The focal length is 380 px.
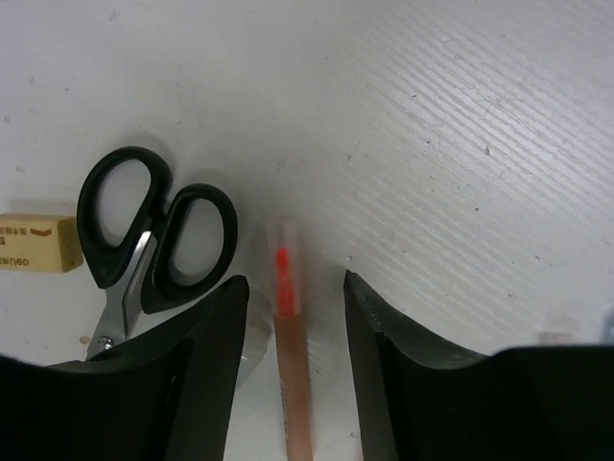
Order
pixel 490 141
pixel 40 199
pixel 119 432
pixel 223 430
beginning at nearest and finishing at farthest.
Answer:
1. pixel 119 432
2. pixel 223 430
3. pixel 490 141
4. pixel 40 199

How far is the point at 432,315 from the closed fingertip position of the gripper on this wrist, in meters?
0.06

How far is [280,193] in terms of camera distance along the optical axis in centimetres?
14.7

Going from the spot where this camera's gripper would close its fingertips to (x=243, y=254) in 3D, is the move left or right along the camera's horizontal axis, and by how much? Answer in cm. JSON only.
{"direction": "left", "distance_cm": 2.1}

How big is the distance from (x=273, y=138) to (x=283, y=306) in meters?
0.07

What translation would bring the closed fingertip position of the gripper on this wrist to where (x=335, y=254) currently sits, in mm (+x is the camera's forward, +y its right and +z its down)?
(1, 16, -11)

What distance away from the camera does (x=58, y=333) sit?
0.564 feet

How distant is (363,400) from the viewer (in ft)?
0.35

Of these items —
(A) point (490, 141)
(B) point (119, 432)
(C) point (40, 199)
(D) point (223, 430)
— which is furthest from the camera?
(C) point (40, 199)

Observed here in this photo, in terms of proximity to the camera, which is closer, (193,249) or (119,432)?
(119,432)

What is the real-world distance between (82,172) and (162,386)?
121 mm

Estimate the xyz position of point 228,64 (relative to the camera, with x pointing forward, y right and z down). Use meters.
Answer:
(0.138, -0.029, -0.062)

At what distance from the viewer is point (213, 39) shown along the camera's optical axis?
137 mm

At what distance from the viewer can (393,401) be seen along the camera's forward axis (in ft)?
0.22

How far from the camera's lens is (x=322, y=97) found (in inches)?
5.40

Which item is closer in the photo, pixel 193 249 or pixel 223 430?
pixel 223 430

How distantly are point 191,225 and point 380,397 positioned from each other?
0.335 feet

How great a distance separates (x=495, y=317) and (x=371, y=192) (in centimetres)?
7.0

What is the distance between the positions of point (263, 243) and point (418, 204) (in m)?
0.06

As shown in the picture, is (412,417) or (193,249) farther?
(193,249)

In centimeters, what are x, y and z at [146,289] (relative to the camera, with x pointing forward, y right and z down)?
(15.5, -6.7, 2.3)

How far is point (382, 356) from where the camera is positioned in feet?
0.25

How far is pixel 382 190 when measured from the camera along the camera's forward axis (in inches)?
5.61

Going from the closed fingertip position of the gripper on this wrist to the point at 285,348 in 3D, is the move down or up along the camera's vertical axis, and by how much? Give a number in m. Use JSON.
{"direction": "down", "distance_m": 0.029}

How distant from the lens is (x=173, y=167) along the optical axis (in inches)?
5.84

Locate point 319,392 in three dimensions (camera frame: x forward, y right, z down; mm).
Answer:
(164, 5, 69)
